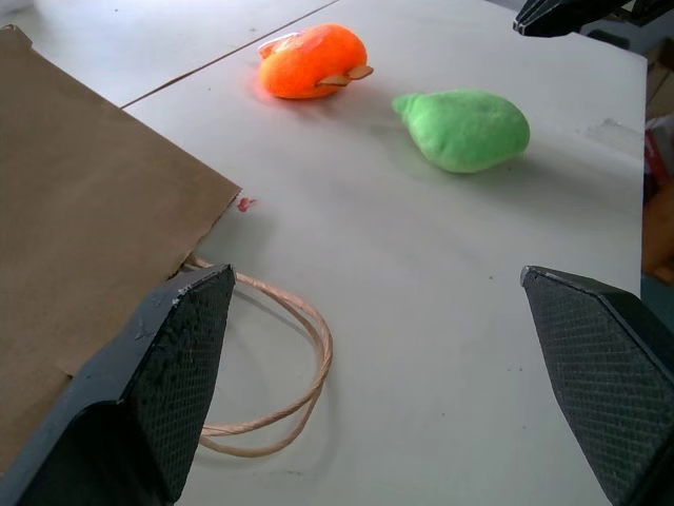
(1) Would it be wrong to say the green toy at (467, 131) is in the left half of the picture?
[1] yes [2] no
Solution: 1
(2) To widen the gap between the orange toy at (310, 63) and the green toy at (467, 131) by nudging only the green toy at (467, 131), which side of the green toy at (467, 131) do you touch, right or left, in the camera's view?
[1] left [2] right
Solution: 1
